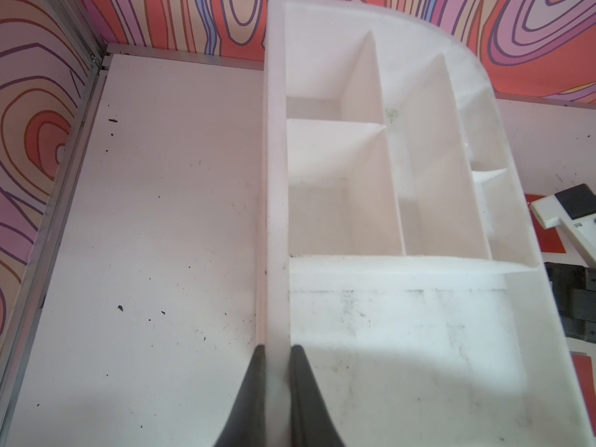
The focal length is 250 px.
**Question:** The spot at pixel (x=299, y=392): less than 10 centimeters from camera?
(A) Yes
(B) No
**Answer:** (A) Yes

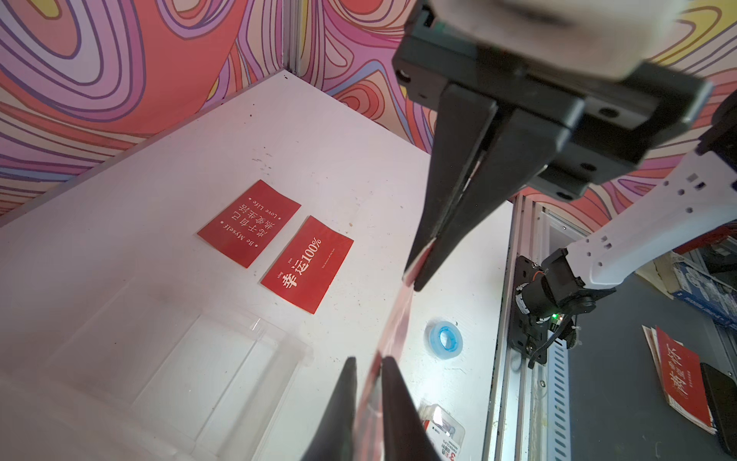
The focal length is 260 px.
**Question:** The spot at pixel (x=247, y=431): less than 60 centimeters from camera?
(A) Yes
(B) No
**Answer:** (A) Yes

